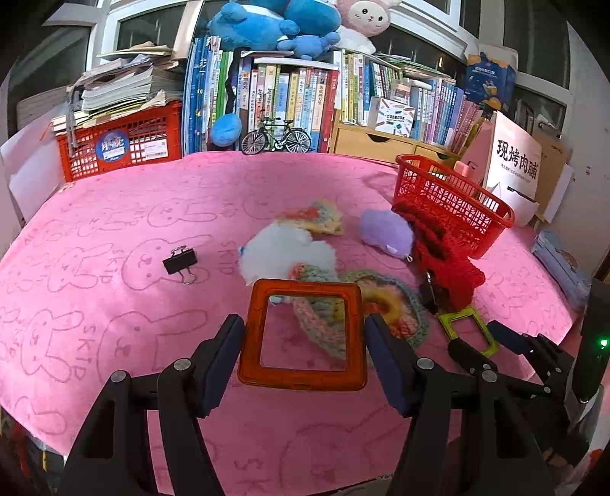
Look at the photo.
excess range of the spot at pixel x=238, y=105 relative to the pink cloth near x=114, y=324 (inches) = 11.6
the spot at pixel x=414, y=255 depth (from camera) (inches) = 9.6
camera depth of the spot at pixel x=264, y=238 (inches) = 7.7
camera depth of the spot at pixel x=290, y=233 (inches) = 8.2
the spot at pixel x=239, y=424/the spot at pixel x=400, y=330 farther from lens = spot at pixel x=400, y=330
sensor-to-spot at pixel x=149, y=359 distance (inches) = 5.2
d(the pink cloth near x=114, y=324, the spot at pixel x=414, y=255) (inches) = 12.1
